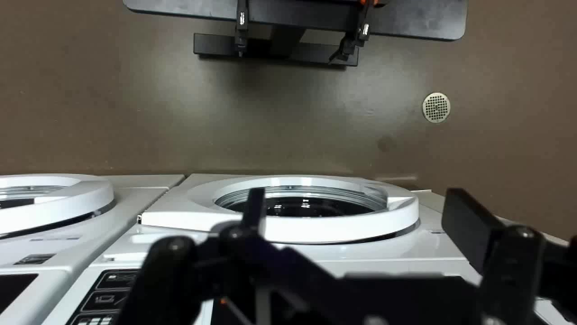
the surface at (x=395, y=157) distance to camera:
134 centimetres
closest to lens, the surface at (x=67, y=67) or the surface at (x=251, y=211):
the surface at (x=251, y=211)
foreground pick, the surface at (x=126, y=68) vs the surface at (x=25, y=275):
the surface at (x=25, y=275)
